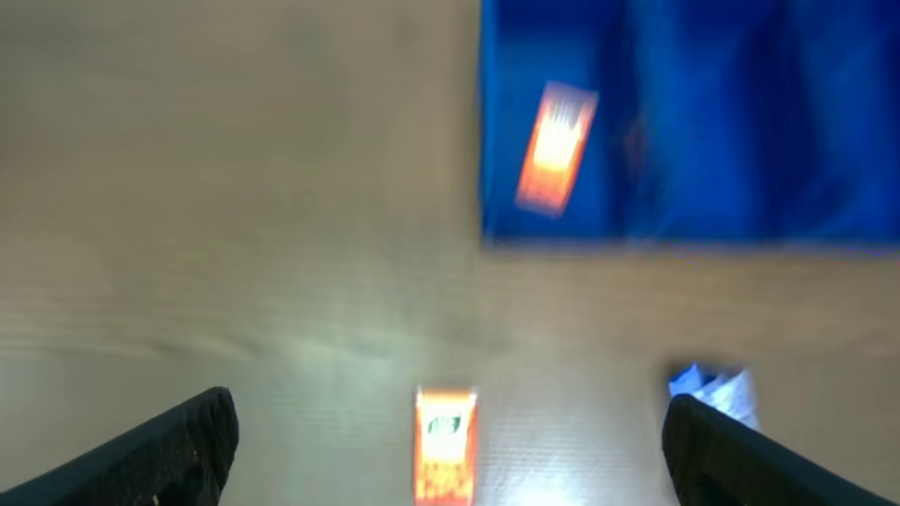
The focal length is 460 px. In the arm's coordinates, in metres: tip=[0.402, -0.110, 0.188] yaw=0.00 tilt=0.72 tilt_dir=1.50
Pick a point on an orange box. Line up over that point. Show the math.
Orange box: pixel (445, 456)
Going straight down, the gripper lands at: (439, 387)
Error right in the image ≈ 0.004 m
Error up in the image ≈ -0.040 m
Image right, in the arm's axes = (cos(yaw), sin(yaw)) = (cos(0.00), sin(0.00)) = (1.000, 0.000)
Image up, in the arm's axes = (-sin(yaw), cos(yaw)) = (0.000, 1.000)
Move = error right * image right + error up * image up = 0.004 * (1.000, 0.000) + (-0.040) * (0.000, 1.000) = (0.004, -0.040) m
New position = tip + move = (0.402, -0.110) + (0.004, -0.040) = (0.406, -0.150) m
Length of the move = sqrt(0.004^2 + (-0.040)^2) = 0.040 m
Lined up already (within 0.02 m)? 0.040 >= 0.02, so no
